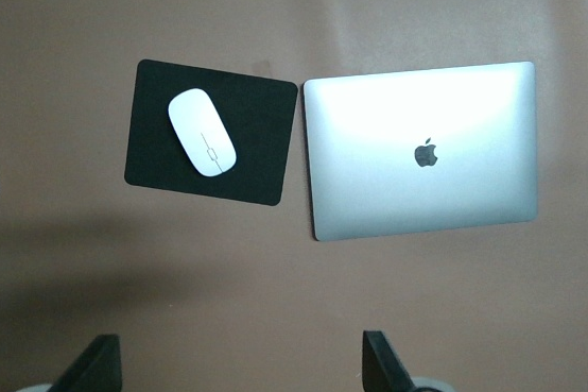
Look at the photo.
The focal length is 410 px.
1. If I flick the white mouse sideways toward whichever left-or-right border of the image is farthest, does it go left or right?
right
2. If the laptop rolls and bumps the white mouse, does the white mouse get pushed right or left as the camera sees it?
left
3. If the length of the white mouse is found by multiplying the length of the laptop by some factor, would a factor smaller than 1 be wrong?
no
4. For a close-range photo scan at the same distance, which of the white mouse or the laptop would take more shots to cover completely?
the laptop
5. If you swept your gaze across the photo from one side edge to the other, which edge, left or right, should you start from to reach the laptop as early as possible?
right
